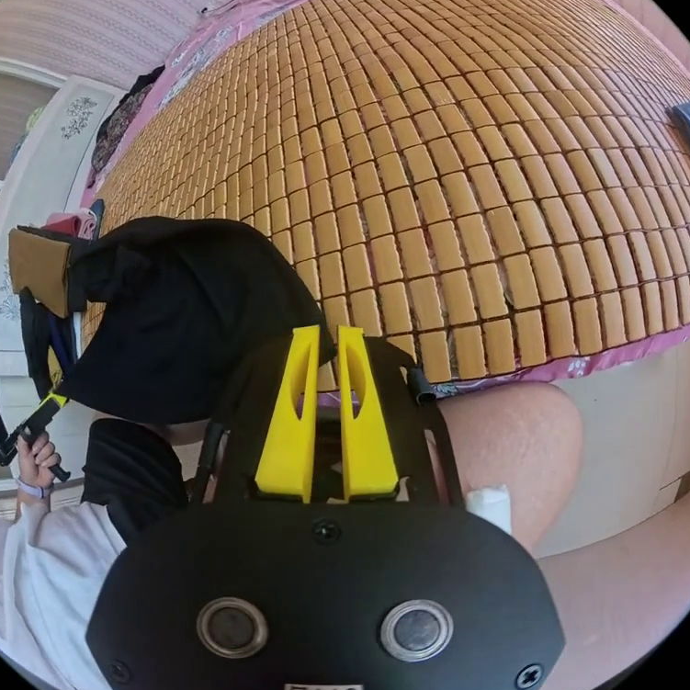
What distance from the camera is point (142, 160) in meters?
0.448

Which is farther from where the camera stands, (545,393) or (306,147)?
(306,147)

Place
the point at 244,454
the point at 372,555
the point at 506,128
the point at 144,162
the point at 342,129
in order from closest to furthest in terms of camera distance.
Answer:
1. the point at 372,555
2. the point at 244,454
3. the point at 506,128
4. the point at 342,129
5. the point at 144,162

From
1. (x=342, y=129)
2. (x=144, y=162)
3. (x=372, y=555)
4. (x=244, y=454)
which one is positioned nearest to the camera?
(x=372, y=555)

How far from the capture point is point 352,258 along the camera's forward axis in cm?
21.8

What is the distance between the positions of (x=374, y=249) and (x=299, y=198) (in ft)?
0.343

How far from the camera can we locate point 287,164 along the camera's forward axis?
246 mm

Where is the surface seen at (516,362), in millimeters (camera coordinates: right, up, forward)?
(129, -15, 170)

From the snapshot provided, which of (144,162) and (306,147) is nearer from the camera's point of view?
(306,147)

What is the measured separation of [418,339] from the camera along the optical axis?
0.201 m

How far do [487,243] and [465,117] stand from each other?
13.5cm

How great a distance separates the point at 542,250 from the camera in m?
0.156

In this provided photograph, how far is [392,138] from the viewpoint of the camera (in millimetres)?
198

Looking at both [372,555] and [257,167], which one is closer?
[372,555]

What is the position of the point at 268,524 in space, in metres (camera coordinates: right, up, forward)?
(-0.016, -0.038, 0.046)

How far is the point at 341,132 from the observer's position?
221 mm

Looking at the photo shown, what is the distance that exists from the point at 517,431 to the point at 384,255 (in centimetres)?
18.1

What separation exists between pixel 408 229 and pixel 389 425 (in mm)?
177

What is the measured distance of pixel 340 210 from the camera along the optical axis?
0.726 feet

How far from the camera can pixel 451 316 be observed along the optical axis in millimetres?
188

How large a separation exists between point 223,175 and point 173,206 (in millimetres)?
138

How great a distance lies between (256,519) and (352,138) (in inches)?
11.94

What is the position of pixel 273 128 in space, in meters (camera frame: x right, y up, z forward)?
(-0.091, 0.284, 0.255)
